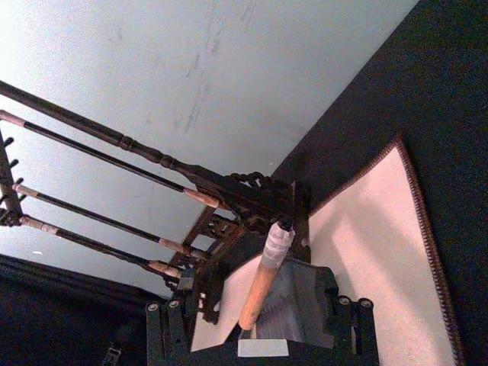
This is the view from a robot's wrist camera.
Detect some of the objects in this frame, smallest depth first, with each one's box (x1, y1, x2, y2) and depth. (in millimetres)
- white mat: [192, 140, 454, 365]; 227 mm
- dark wooden rack: [0, 82, 310, 323]; 299 mm
- thin black stick: [20, 215, 181, 278]; 452 mm

